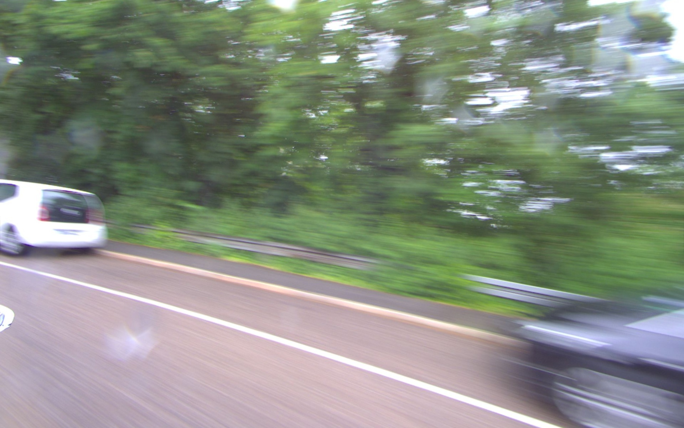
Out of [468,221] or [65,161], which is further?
[65,161]

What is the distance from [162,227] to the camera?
1024 centimetres

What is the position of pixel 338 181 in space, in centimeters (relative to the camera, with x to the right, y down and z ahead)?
(-17, -142, 1238)

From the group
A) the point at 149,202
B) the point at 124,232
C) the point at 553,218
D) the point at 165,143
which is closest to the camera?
the point at 553,218

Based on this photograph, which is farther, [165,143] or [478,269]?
[165,143]

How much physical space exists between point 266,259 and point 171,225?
4.02m

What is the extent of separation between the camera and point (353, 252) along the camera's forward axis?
8191mm

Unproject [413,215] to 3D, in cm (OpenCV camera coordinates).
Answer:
(184, -20, 929)

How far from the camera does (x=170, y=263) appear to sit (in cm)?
762

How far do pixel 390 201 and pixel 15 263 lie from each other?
890 cm

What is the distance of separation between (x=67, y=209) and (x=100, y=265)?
1.49 meters

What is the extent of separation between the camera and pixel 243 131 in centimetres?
1157

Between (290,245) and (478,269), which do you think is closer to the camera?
(478,269)

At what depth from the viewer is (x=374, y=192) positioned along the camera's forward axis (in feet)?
35.5

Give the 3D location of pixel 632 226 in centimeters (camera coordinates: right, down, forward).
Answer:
(482, 5, 586)

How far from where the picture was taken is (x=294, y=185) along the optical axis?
12.8 metres

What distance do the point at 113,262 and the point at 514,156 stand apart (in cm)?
852

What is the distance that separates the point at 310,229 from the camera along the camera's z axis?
29.5ft

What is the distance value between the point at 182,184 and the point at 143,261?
7427 mm

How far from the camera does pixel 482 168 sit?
8.29 metres

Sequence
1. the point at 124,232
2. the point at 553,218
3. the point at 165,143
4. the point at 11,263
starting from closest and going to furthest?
1. the point at 11,263
2. the point at 553,218
3. the point at 124,232
4. the point at 165,143

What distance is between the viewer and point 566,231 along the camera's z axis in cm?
788

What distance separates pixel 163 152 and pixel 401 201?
25.8 ft
